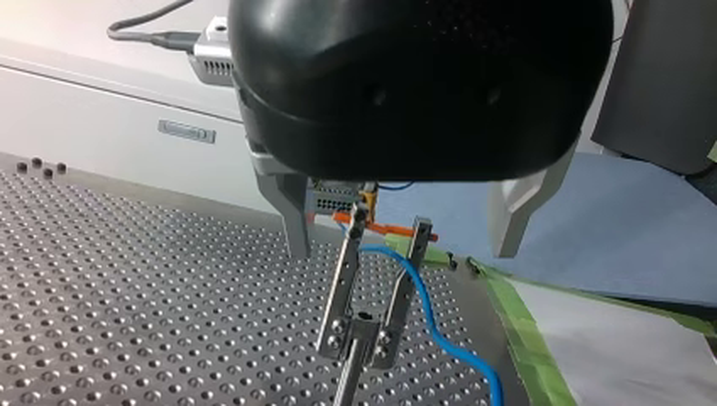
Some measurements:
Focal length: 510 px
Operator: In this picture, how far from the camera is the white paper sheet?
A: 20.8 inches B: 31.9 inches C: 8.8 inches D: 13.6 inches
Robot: A
